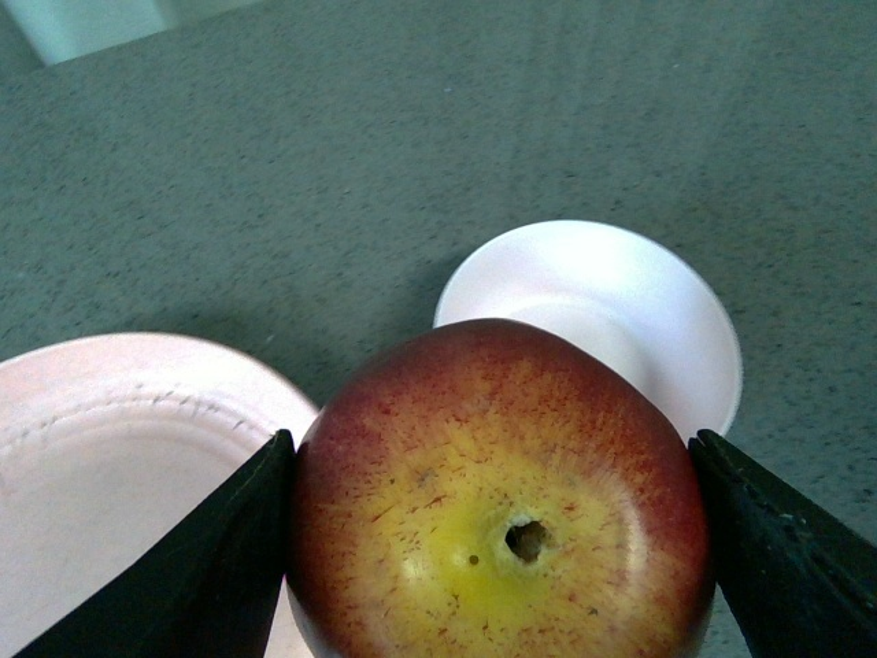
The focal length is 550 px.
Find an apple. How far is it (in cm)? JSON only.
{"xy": [495, 499], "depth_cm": 7.7}
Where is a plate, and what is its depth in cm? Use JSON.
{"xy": [598, 284], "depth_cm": 26.0}
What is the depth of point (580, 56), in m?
0.385
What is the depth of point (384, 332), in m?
0.271
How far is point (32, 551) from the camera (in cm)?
21.6
